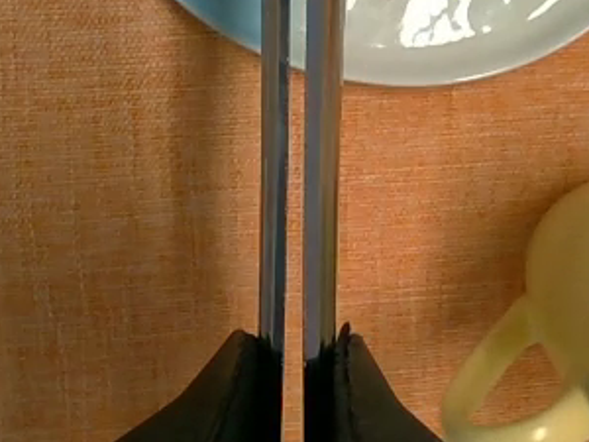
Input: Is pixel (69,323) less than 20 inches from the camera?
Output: yes
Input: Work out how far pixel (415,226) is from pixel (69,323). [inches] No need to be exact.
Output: About 5 inches.
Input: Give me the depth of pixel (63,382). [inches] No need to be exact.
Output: Roughly 10 inches from the viewpoint.
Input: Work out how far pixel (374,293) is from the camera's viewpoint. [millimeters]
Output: About 261 millimeters from the camera.
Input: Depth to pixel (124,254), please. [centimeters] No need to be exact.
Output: It's roughly 26 centimeters from the lens.
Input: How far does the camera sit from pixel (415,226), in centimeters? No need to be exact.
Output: Approximately 26 centimeters.
